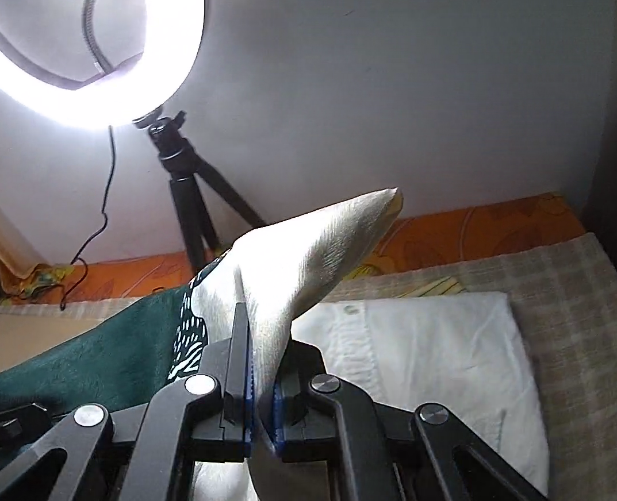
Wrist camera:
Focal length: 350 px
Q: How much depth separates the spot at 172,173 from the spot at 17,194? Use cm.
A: 9 centimeters
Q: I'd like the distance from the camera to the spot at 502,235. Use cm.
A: 35 centimeters
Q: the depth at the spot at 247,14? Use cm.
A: 24 centimeters
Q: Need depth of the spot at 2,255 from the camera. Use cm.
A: 42 centimeters
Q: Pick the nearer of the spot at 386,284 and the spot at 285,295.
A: the spot at 285,295
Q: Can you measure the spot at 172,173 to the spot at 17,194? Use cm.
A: 31 centimeters
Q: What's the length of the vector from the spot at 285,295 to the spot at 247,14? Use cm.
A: 25 centimeters
